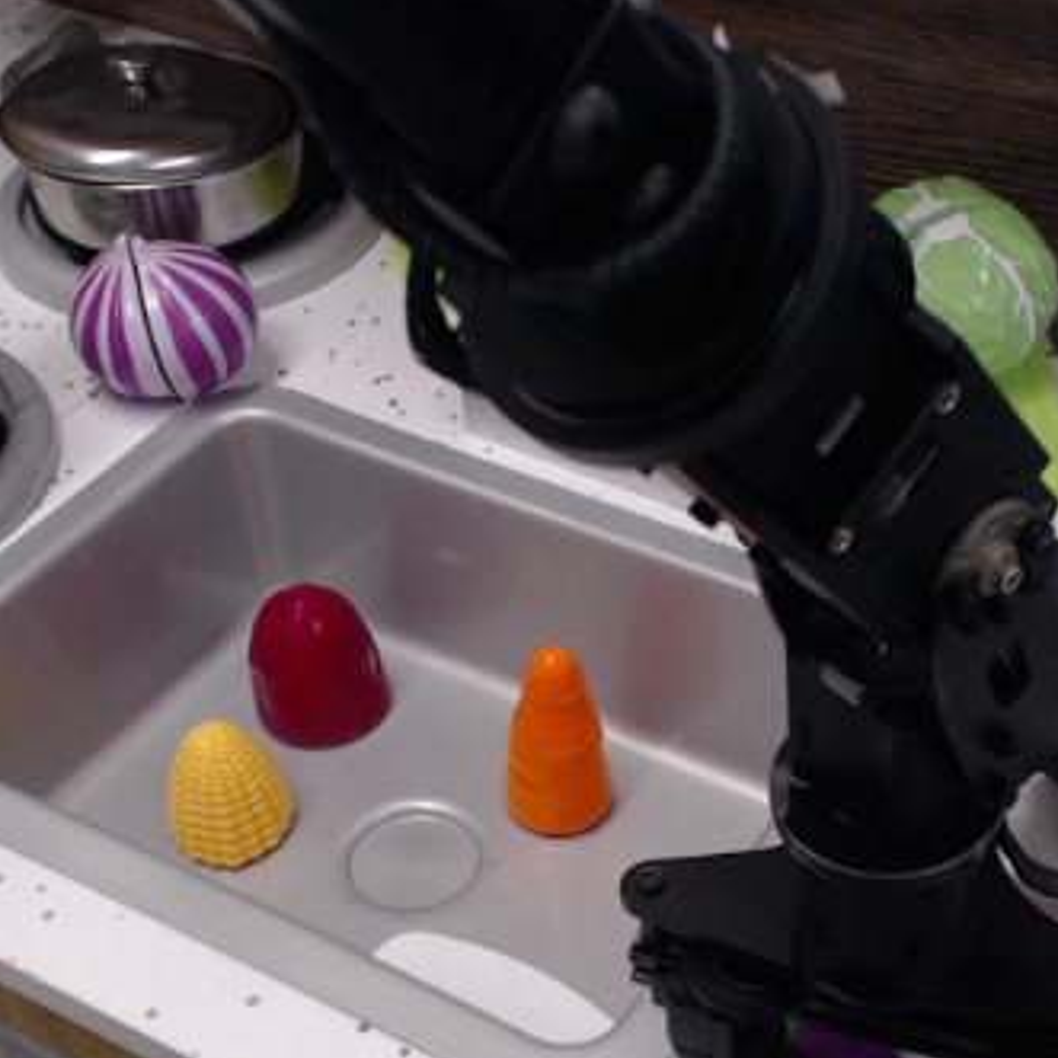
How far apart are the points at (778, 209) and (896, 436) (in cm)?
4.4
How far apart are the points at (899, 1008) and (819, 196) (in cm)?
19.8
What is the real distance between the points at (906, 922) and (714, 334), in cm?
15.5
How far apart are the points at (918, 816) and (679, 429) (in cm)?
10.4
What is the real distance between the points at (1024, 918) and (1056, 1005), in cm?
2.0
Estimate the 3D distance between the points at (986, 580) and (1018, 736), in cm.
3.4
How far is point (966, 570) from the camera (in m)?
0.267
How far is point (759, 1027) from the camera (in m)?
0.403
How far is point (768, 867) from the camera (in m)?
0.376
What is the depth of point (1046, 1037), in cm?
35.9
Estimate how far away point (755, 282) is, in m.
0.207
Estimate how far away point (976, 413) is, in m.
0.257
